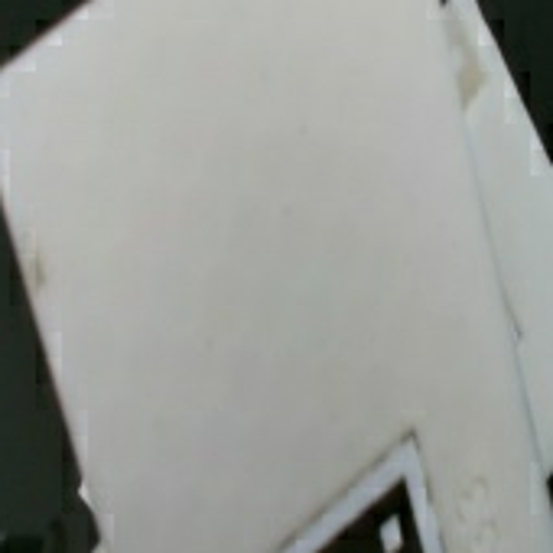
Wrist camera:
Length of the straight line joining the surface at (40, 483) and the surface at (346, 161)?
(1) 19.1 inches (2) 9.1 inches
(2) 9.1 inches
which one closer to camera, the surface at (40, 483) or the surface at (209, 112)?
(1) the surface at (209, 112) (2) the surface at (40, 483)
(1) the surface at (209, 112)
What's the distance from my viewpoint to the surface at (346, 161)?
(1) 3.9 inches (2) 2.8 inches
(2) 2.8 inches
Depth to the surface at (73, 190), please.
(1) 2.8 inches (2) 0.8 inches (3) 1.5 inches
(1) 2.8 inches
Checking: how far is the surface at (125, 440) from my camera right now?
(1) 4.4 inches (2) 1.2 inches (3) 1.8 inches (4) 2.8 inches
(4) 2.8 inches
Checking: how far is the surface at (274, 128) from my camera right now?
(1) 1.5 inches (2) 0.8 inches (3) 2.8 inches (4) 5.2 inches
(3) 2.8 inches
